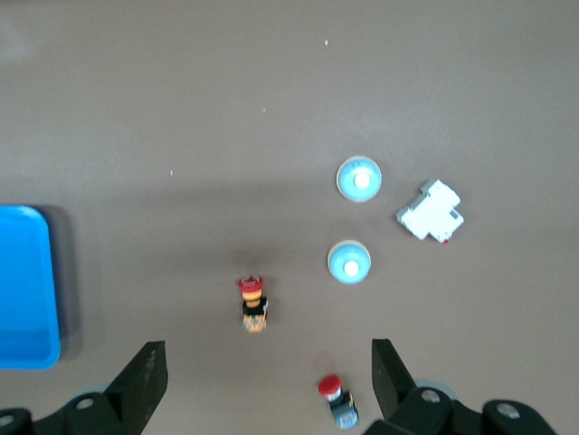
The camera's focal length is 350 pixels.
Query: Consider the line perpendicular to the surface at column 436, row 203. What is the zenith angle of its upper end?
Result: 2°
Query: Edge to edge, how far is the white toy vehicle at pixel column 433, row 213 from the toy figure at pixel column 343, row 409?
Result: 25.3cm
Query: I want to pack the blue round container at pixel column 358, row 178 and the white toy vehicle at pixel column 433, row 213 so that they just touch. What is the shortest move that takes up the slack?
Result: 4.1cm
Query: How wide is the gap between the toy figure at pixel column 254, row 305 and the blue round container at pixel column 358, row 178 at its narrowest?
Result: 17.5cm
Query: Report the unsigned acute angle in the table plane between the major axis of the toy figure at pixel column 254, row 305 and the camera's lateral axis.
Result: 83°
